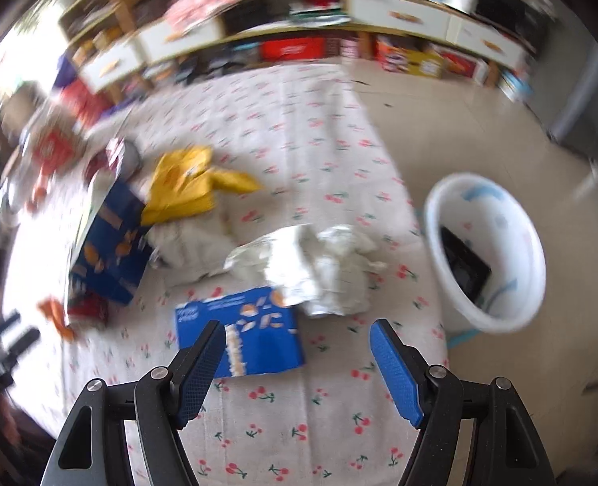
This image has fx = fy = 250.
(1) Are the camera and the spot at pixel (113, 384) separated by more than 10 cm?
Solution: yes
